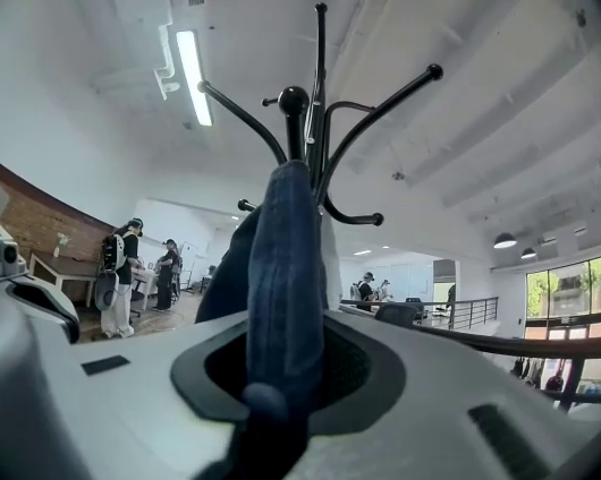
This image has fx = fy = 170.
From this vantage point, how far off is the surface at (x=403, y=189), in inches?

141.4 in.

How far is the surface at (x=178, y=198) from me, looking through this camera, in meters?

2.668 m.

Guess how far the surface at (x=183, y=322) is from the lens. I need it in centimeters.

289.0 cm.

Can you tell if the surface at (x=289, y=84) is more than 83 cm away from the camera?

Yes.

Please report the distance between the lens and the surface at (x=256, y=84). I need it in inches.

65.9 in.

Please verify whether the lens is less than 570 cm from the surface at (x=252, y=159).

Yes.

